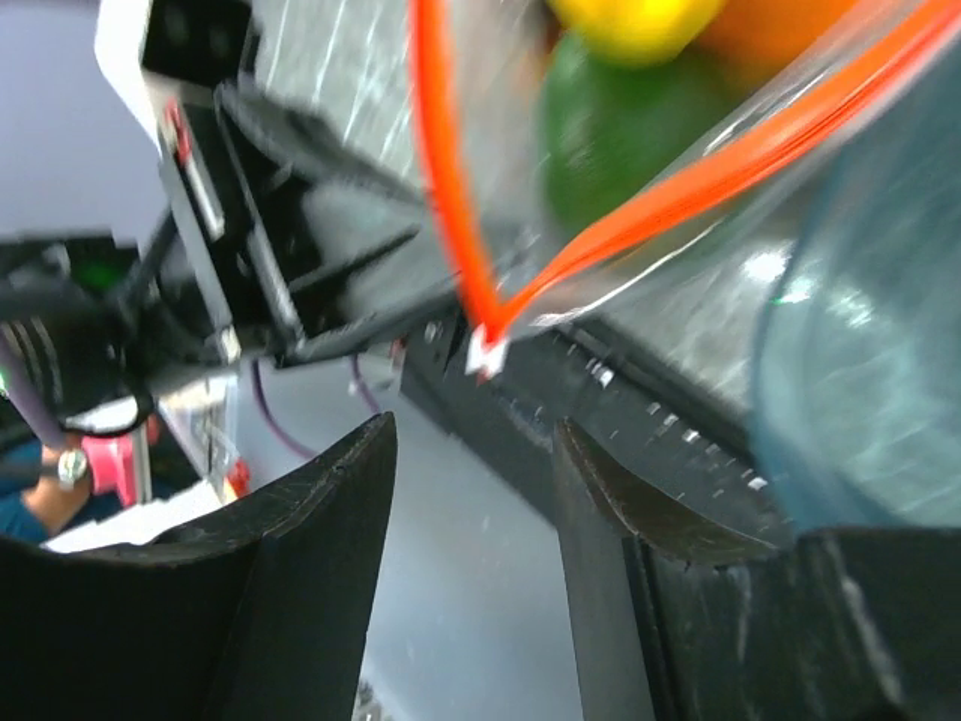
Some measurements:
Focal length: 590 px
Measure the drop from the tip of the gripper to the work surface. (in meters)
0.179 metres

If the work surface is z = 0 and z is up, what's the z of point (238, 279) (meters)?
0.191 metres

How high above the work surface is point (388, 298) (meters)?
0.158 metres

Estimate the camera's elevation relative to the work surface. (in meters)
0.273 metres

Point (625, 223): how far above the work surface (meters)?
0.148 metres

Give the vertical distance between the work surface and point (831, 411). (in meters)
0.000 metres

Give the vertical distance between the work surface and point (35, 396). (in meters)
0.251 metres

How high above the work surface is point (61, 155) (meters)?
0.159 metres

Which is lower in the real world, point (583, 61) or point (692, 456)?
Point (692, 456)

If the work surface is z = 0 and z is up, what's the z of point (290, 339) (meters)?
0.184 metres

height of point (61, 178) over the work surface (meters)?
0.160 metres

